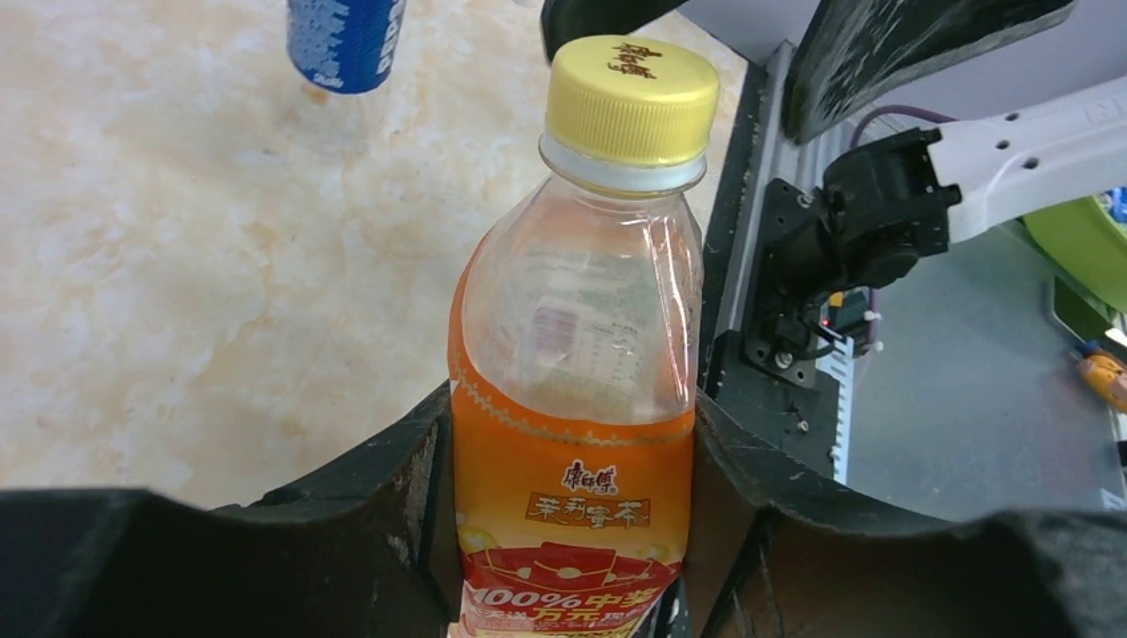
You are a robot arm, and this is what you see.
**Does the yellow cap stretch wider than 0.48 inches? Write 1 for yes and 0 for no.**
1

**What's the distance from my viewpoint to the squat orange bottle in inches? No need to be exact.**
4 inches

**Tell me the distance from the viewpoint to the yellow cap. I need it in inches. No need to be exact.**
4 inches

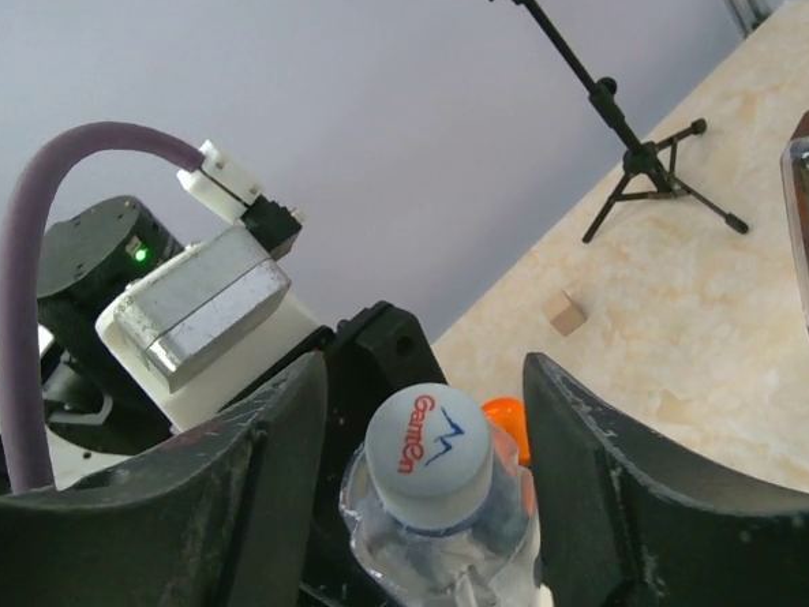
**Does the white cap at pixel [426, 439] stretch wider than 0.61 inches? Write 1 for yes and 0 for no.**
1

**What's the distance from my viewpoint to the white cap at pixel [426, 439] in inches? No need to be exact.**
6 inches

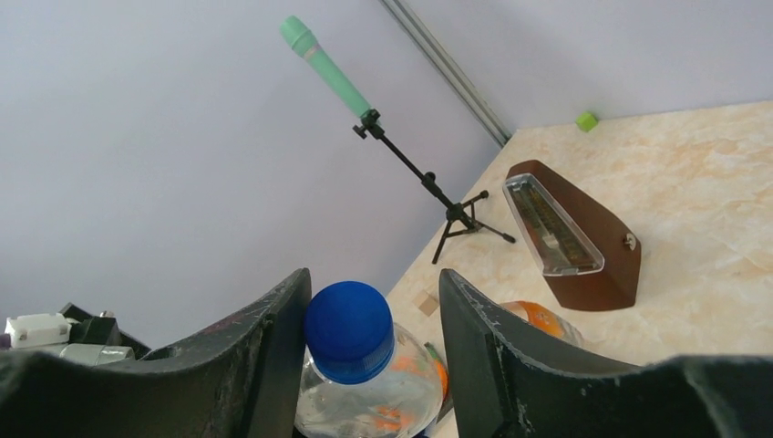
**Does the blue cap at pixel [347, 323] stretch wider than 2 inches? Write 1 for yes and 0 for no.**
0

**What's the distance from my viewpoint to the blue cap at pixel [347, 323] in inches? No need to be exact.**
5 inches

